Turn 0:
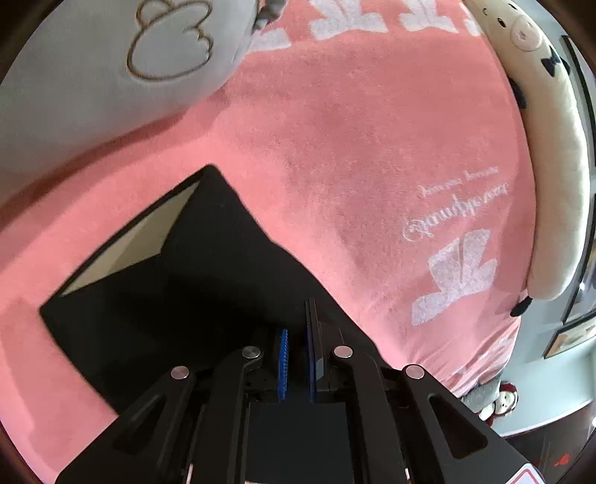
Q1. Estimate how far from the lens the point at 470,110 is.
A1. Maybe 29.4 centimeters.

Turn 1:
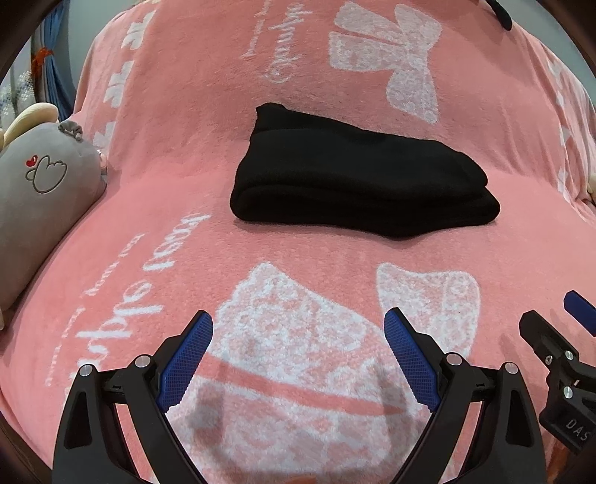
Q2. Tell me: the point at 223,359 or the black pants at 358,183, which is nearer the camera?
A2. It's the point at 223,359.

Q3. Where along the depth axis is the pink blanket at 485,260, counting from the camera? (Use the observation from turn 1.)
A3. 17.8 centimeters.

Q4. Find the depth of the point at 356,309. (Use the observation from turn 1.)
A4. Maybe 16.3 centimeters.

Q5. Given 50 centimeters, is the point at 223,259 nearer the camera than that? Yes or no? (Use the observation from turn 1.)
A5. Yes

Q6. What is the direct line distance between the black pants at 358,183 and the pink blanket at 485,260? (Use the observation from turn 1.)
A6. About 15.5 centimeters.

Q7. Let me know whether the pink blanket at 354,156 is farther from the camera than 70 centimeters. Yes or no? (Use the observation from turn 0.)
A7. No

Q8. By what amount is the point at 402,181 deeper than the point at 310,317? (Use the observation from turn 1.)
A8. It's 5.2 centimeters farther away.

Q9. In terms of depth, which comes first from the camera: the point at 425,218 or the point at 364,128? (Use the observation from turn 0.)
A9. The point at 364,128 is in front.

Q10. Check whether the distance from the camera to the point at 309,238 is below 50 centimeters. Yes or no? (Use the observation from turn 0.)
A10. Yes

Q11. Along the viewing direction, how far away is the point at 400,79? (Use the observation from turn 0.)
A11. It's 27.1 centimeters away.

